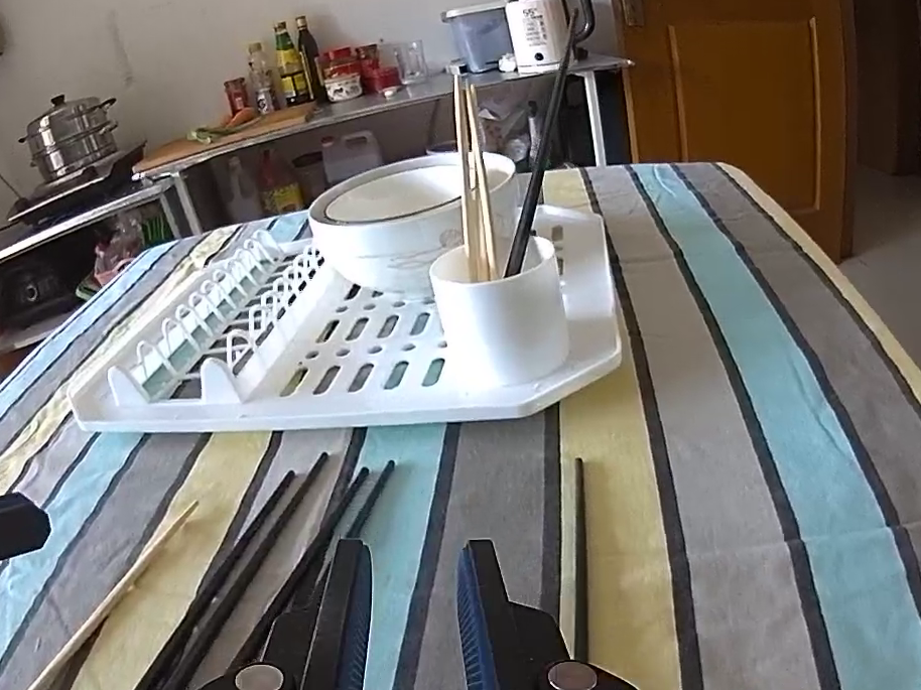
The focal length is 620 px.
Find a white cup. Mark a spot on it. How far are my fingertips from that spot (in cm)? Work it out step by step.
Where the fingertips would meet: pixel (412, 576), depth ≈ 12.9 cm
White cup: pixel (505, 330), depth ≈ 30.9 cm
Ahead = object depth - fingertip depth = 30.9 - 12.9 = 18.0 cm
Right of the fingertips ≈ 4.8 cm
Down from the fingertips ≈ -7.4 cm
Total distance = √(ahead² + right² + down²) = √(18.0² + 4.8² + (-7.4)²) = 20.0 cm
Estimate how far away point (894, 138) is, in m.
2.110
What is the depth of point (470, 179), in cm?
34.5
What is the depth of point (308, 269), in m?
0.523
